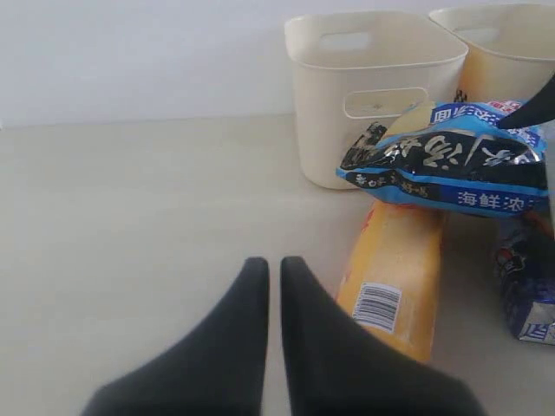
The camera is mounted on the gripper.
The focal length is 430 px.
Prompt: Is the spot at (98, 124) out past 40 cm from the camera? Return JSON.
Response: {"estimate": true}

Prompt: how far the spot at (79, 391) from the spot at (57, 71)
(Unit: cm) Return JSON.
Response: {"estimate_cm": 50.3}

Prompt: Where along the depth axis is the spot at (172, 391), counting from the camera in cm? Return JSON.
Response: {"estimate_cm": 5.4}

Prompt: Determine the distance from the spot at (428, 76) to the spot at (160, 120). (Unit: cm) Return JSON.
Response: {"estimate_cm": 43.1}

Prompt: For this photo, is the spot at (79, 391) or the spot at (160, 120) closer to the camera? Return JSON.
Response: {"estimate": "spot at (79, 391)"}

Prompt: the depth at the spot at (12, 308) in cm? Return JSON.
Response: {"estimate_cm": 35.8}

